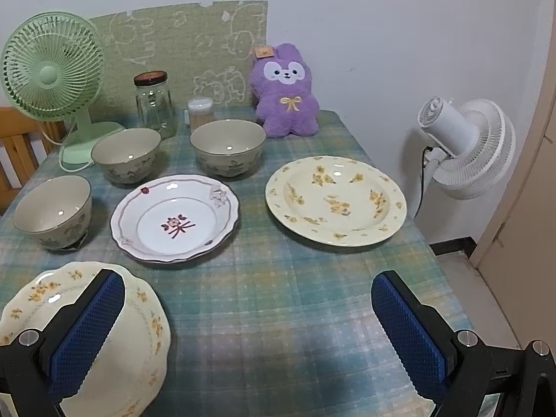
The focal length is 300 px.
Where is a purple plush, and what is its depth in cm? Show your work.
Pixel: (280, 81)
Edges: (258, 99), (311, 86)
Size in pixels = sqrt((311 - 258)^2 + (99 - 86)^2) = 55 px
Physical size ≈ 11.8 cm
Depth = focal length * physical size / size in pixels = 300 * 11.8 / 55 = 64.4 cm
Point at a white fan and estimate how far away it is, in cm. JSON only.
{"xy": [469, 158], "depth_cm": 60.3}
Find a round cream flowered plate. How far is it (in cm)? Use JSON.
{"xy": [327, 198], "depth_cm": 45.3}
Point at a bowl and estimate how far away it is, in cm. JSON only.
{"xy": [242, 136], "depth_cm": 53.0}
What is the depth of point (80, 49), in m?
0.425
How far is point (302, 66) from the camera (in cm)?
62.7
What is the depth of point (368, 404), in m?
0.211
